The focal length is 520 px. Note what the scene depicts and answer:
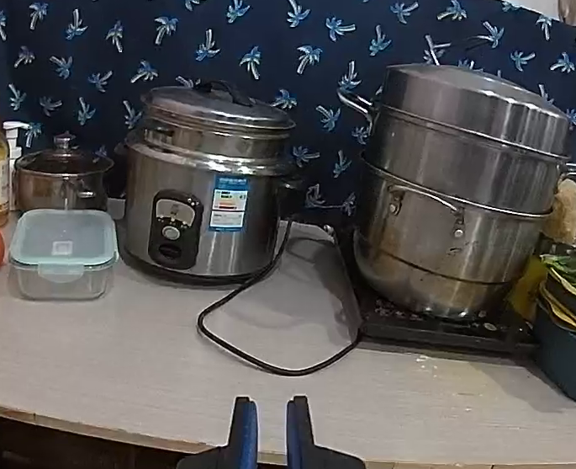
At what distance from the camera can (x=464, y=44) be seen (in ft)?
2.967

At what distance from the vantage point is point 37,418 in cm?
43.7

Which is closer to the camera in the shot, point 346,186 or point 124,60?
point 124,60

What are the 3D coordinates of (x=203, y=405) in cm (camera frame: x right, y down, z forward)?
(-8.6, 17.5, 50.6)

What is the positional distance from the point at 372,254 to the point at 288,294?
14.6 cm

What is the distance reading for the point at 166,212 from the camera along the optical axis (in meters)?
0.690

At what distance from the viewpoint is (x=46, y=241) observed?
25.42 inches

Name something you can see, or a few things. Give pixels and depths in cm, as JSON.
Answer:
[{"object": "steel pots", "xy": [464, 185], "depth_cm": 61.5}]

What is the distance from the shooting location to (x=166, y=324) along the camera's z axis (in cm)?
63.9

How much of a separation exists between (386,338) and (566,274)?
0.908 feet

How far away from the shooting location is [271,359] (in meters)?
0.605

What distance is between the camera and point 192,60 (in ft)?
2.982

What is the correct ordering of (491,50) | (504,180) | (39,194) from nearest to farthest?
(504,180) → (39,194) → (491,50)

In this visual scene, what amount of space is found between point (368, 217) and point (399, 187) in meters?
0.084

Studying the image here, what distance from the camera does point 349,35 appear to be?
2.937ft

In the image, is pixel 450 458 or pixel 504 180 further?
pixel 504 180

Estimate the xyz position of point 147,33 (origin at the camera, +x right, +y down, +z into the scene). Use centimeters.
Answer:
(-25.7, -37.9, 89.0)

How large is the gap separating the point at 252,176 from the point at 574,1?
87.3 cm
